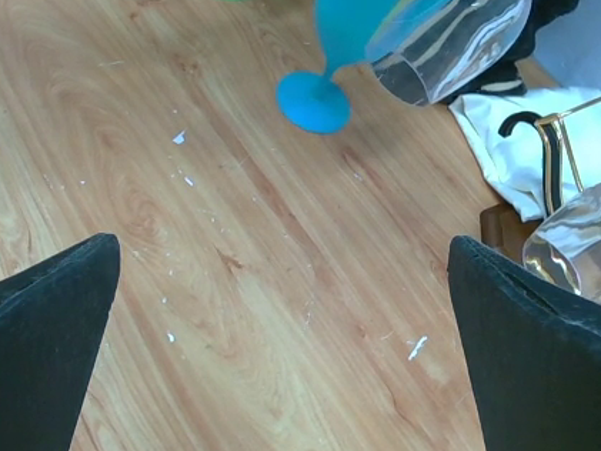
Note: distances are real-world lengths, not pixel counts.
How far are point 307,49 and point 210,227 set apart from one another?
239 mm

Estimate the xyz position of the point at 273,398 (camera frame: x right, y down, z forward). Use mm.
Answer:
(-18, 115, 382)

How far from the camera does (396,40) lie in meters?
0.317

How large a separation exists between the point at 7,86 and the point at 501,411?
43.8 cm

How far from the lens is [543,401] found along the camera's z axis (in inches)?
3.70

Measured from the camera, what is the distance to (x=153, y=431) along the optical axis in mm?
348

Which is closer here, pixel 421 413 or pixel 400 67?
pixel 400 67

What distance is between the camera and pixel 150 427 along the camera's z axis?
0.349m

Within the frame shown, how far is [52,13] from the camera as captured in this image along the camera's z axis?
1.558ft

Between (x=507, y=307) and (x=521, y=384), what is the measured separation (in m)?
0.014

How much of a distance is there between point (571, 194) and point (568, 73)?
0.271m

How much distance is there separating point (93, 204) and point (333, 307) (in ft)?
0.633

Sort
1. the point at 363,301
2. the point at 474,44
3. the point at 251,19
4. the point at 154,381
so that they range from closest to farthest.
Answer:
the point at 474,44
the point at 154,381
the point at 363,301
the point at 251,19

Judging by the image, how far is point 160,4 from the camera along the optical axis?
523mm

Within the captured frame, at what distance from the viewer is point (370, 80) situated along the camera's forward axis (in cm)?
56.8

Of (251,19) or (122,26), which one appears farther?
(251,19)

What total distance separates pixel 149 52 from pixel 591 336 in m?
0.477

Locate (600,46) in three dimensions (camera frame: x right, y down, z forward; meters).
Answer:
(0.369, -0.220, 0.657)

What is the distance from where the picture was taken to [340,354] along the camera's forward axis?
0.412 meters

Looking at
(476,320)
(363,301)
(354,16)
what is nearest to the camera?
(476,320)

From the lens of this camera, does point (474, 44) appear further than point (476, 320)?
Yes

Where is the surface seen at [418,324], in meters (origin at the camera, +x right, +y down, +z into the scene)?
(0.094, 0.078, 0.447)

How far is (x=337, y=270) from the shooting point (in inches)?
17.56
